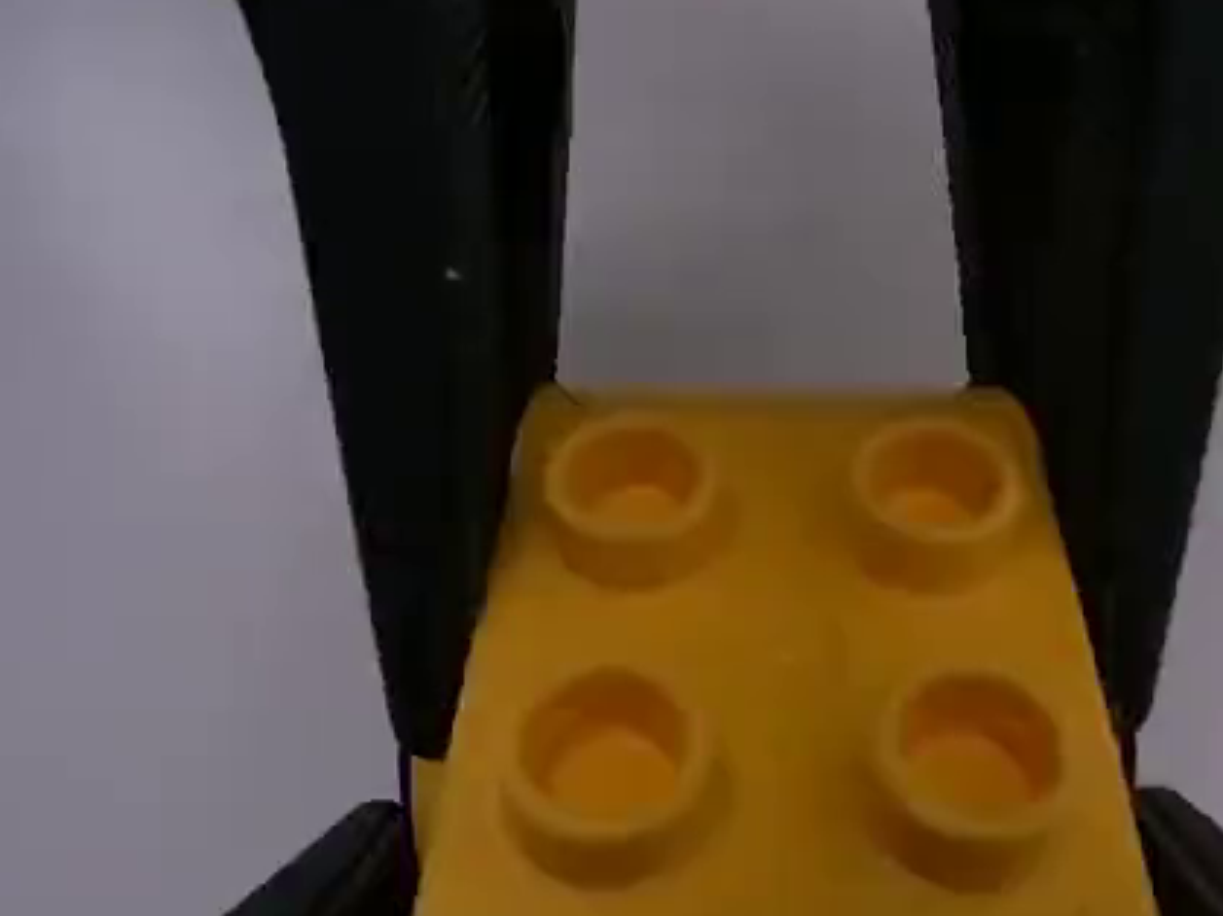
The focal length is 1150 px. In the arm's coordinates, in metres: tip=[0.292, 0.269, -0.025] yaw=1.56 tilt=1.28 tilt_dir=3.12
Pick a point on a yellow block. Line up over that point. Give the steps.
Yellow block: at (783, 859)
Going straight down, the gripper lands at: (779, 862)
Offset right in the picture ≈ -0.001 m
Offset up in the picture ≈ -0.018 m
Picture right, in the arm's axes = (cos(yaw), sin(yaw)) = (cos(1.56), sin(1.56)) = (0.011, 1.000)
Picture up, in the arm's axes = (-sin(yaw), cos(yaw)) = (-1.000, 0.011)
Move = offset right · picture right + offset up · picture up = -0.001 · (0.011, 1.000) + (-0.018) · (-1.000, 0.011) = (0.018, -0.001) m
New position = tip + move = (0.292, 0.269) + (0.018, -0.001) = (0.310, 0.268) m
Distance to move = √(0.018² + (-0.001)²) = 0.018 m
Lined up before moving (within 0.02 m)? 0.018 < 0.02, so yes
